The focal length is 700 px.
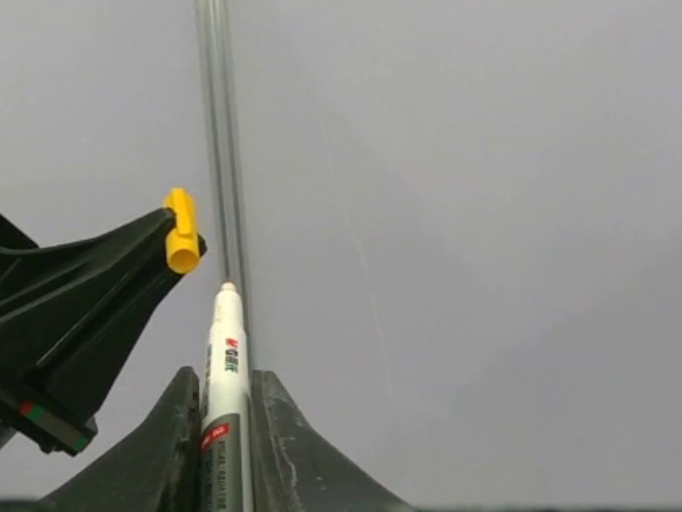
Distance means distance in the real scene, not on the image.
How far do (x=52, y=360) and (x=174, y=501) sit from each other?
180mm

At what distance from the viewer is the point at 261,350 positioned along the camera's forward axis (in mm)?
983

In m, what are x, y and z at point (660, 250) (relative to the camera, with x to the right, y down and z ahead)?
(0.286, -0.003, 0.689)

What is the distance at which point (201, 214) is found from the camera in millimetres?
934

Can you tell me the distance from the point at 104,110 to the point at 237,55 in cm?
20.5

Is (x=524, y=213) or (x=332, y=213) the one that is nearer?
(x=524, y=213)

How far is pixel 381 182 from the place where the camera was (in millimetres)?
842

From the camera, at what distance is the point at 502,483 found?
802 mm

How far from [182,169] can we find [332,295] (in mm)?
258

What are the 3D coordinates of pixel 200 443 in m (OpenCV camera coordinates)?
(-0.025, 0.033, 0.120)

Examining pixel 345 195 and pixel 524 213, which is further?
pixel 345 195

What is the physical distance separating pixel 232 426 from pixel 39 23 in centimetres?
77.8

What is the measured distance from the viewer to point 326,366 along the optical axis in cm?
92.1

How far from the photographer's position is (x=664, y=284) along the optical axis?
689 mm

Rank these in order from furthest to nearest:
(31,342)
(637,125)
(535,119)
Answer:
(535,119) → (637,125) → (31,342)

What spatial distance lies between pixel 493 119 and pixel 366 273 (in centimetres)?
23.0

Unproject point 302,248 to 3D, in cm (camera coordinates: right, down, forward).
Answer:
(-5.4, -0.9, 92.0)

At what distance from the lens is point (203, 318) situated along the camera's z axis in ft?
3.063

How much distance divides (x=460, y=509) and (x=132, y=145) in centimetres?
59.2

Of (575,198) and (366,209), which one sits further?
(366,209)

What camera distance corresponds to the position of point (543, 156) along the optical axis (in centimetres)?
73.6

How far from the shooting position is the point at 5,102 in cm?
73.6

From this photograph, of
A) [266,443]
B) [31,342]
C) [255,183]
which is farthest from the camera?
[255,183]
